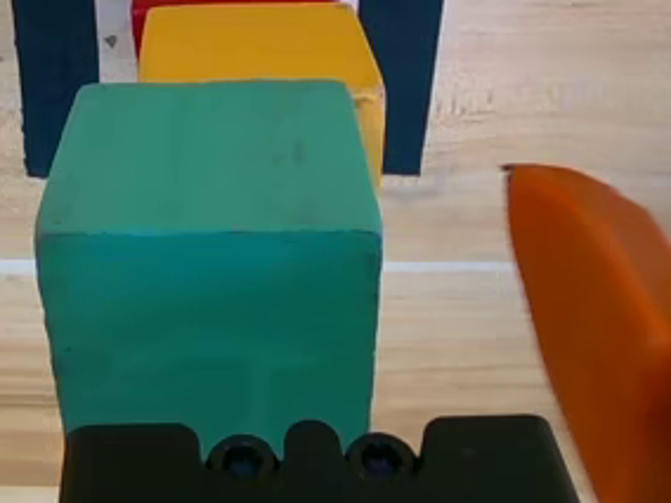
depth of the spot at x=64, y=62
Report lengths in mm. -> 216 mm or so.
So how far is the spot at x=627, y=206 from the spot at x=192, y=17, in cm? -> The distance is about 8.3 cm.
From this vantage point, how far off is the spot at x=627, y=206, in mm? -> The depth is 126 mm.
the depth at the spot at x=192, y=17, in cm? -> Roughly 16.6 cm from the viewpoint.
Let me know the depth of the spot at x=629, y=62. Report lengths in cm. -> About 23.3 cm from the camera.
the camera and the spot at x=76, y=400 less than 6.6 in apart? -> Yes.
